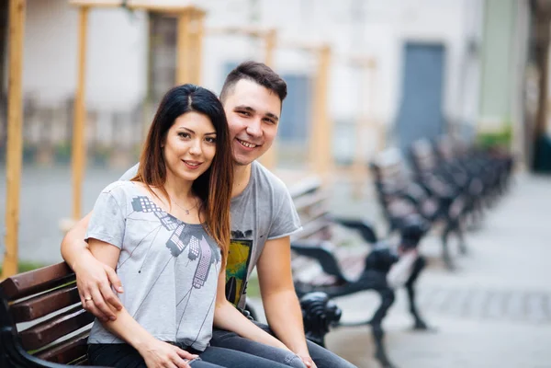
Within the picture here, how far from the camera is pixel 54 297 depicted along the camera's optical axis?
433 centimetres

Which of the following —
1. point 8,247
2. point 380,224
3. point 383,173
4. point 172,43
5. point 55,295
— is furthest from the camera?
point 172,43

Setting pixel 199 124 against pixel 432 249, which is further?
pixel 432 249

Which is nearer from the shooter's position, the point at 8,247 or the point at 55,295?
the point at 55,295

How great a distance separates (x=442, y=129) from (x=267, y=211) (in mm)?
29336

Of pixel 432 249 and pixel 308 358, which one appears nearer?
pixel 308 358

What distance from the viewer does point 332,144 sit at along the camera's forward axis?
108 ft

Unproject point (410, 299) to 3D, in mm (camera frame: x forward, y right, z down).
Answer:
(9750, 947, 812)

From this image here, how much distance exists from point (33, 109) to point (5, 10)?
3.72 m

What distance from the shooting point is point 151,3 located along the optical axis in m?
9.57

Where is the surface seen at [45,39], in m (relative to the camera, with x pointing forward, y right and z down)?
(23.62, -3.92, -2.47)

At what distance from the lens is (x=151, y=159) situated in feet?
14.9

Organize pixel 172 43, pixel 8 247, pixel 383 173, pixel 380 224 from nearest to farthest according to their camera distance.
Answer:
pixel 8 247 < pixel 383 173 < pixel 380 224 < pixel 172 43

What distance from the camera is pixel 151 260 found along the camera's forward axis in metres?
4.28

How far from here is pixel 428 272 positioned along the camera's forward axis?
44.0 feet

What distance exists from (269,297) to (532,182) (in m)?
30.0

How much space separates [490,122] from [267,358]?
3195 cm

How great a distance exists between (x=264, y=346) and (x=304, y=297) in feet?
4.36

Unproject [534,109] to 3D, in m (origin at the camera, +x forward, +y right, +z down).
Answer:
(44.35, 8.31, -2.37)

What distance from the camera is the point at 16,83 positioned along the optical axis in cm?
764

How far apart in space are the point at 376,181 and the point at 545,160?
27.3m

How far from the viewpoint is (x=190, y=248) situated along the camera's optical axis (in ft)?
14.4

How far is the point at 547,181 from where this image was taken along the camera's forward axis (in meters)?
35.3
